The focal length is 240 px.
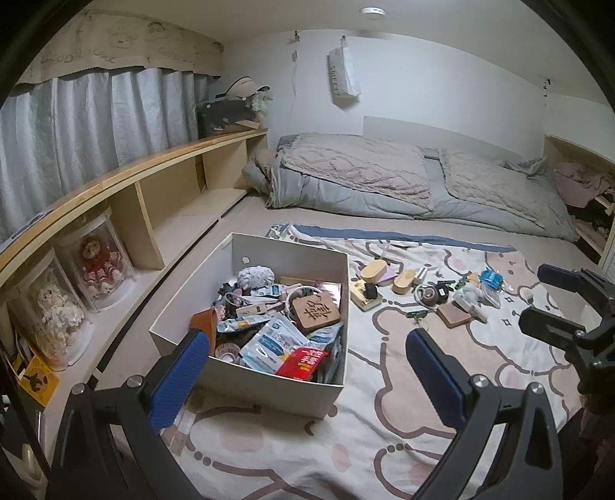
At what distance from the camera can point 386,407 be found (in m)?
0.302

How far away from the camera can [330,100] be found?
109.3cm

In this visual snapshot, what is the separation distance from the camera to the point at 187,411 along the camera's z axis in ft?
0.869

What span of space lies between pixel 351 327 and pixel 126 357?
481mm

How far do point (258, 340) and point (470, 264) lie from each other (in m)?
0.659

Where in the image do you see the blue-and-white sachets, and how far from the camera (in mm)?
(269, 344), 330 mm

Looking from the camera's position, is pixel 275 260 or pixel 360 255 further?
pixel 360 255

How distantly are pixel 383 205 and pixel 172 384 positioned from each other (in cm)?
98.4

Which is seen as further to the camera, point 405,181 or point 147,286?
point 405,181

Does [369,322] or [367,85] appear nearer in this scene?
[369,322]

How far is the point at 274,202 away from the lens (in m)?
0.933

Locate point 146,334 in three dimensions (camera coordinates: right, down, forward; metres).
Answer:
(-0.344, 0.155, 0.411)

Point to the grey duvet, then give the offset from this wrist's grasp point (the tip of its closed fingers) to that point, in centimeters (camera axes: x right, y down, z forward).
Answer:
[320,192], offset (6.2, -32.3, 80.2)

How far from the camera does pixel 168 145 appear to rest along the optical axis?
2.745 feet

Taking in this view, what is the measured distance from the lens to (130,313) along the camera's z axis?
42.5cm

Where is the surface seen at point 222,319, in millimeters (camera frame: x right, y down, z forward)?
(-152, 103, 407)

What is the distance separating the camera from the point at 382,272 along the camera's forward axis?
57.3cm

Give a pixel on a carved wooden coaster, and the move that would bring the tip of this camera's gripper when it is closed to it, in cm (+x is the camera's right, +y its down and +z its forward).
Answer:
[316,310], offset (2.0, 5.0, 28.6)

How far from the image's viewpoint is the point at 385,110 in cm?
107.3

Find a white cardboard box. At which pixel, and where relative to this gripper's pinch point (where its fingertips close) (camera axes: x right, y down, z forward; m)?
[269, 379], offset (-0.041, 0.099, 0.116)

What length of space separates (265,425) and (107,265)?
514mm
